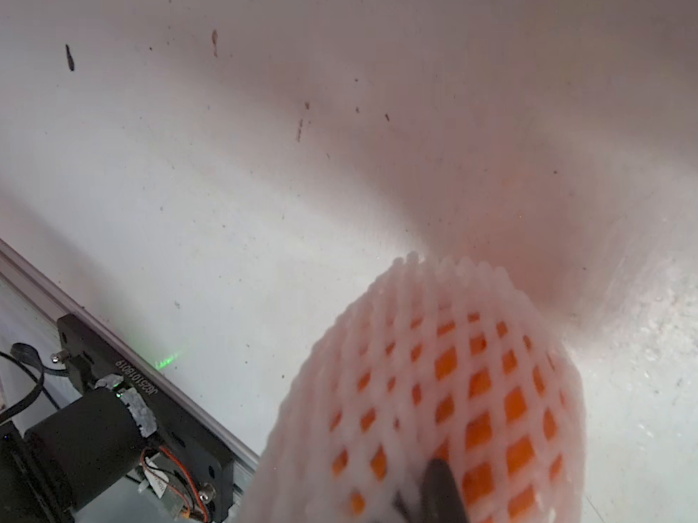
<question>The spot at x=287, y=150 — depth? Answer in a sentence.</question>
<answer>It's about 21.5 cm away.</answer>
<question>What's the range from the camera to the spot at x=219, y=163? Answer in a sentence.</question>
<answer>That's 24.8 cm.</answer>
<question>Is the spot at x=676, y=8 nearer to the camera than the spot at x=352, y=81, or the other way round? Tell me briefly.</question>
<answer>Should be the spot at x=676, y=8.</answer>
<question>How far away from the viewer does the spot at x=685, y=400 sit? Answer in a sentence.</question>
<answer>The camera is 14.3 cm from the spot at x=685, y=400.</answer>
